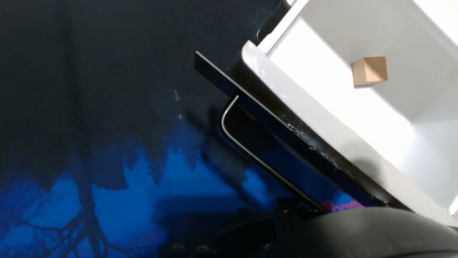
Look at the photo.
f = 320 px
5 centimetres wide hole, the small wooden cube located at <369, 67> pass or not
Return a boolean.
true
